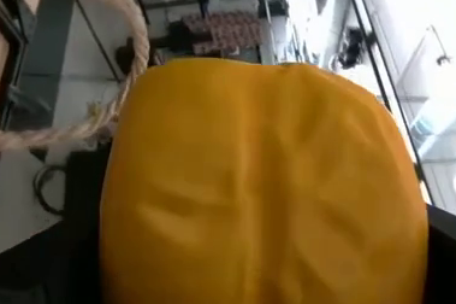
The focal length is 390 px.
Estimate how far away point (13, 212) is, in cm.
194.5
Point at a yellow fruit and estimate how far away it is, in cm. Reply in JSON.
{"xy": [258, 200], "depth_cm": 7.2}
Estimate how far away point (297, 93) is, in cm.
8.2
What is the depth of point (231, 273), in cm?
6.7
